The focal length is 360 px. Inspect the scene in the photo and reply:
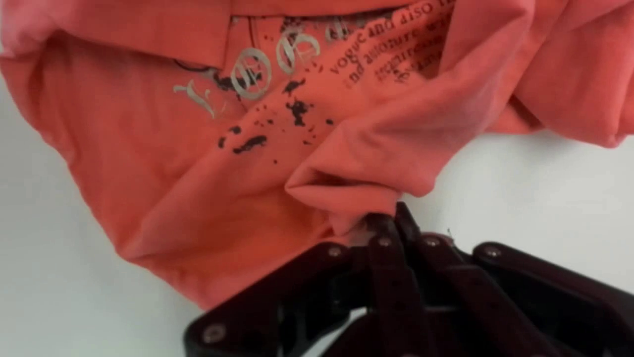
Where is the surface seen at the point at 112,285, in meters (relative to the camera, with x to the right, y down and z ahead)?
(-0.151, 0.079, 0.267)

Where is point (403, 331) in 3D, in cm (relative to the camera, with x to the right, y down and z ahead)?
(1.8, 3.3, 7.8)

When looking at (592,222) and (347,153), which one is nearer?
(347,153)

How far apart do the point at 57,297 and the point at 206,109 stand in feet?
0.67

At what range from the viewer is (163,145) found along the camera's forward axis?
20.2 centimetres

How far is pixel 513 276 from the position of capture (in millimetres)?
110

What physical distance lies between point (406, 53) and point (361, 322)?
12.3cm

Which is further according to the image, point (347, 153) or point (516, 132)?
point (516, 132)

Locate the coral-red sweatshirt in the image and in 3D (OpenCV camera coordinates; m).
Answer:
[277,163], at (-0.020, -0.007, 0.179)

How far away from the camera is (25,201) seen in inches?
9.62

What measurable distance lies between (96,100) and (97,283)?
144mm

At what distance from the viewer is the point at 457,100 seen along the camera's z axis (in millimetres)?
138

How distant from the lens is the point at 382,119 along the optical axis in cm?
14.4

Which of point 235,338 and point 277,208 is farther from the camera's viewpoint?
point 277,208

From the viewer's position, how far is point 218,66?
18.2 centimetres

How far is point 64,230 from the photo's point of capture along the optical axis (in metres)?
0.25

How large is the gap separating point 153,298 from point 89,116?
14.0 cm

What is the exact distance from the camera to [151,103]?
19.7cm
